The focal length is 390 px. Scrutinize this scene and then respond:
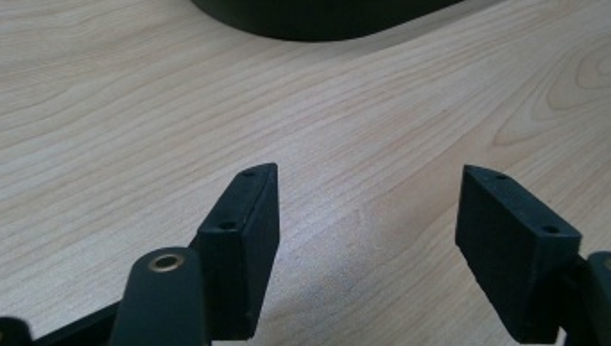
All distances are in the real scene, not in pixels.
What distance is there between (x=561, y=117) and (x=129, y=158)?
0.641 feet

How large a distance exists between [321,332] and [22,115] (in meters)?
0.148

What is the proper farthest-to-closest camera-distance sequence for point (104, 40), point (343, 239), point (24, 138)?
point (104, 40)
point (24, 138)
point (343, 239)

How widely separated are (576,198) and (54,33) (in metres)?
0.253

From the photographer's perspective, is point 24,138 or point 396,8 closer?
point 24,138

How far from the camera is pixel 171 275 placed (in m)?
0.065

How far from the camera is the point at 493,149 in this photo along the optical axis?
6.52 inches

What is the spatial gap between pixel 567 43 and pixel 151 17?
238 mm

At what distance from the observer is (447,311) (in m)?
0.123

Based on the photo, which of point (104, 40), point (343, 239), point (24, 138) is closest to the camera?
point (343, 239)

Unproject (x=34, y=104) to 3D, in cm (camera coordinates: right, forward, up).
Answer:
(-11.3, 17.0, 2.9)

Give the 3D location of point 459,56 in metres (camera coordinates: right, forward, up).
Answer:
(0.084, 0.206, 0.064)

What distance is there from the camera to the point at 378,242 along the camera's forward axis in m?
0.137

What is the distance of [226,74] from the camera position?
188 millimetres

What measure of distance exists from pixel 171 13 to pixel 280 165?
121 mm

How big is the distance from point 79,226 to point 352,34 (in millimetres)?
155

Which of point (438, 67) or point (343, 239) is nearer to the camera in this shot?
point (343, 239)

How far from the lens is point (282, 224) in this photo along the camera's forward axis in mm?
140

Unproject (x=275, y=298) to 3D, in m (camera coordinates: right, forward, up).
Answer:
(-0.009, 0.124, -0.040)

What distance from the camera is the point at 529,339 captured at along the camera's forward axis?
0.073m

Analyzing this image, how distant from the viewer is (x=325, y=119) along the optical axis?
0.567 feet

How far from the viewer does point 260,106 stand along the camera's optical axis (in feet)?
0.576

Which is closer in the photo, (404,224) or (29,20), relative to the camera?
(404,224)
